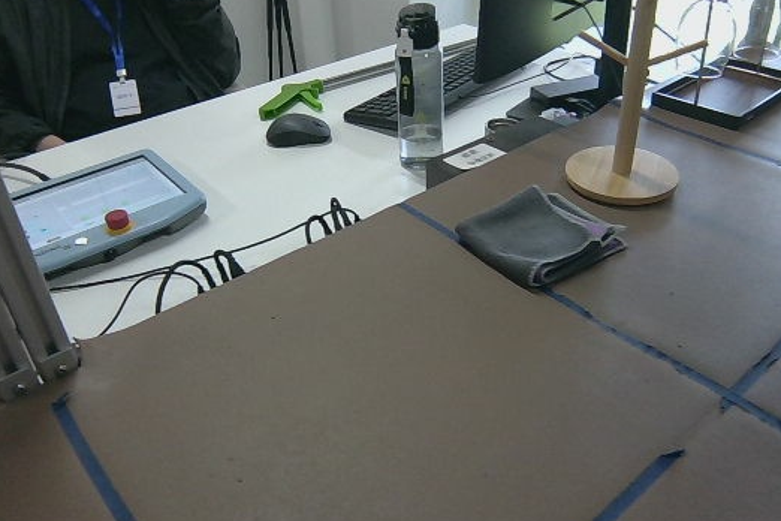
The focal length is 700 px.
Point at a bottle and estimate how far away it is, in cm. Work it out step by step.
Location: (419, 51)
Opposite edges: (418, 3), (418, 168)
Size in the image = 168 - 3 = 165 px
Physical size ≈ 23.7 cm
Depth = focal length × physical size / size in the image = 700 × 23.7 / 165 = 100.5 cm
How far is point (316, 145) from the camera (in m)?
1.156
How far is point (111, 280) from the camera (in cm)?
85.8
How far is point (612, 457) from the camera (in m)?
0.490
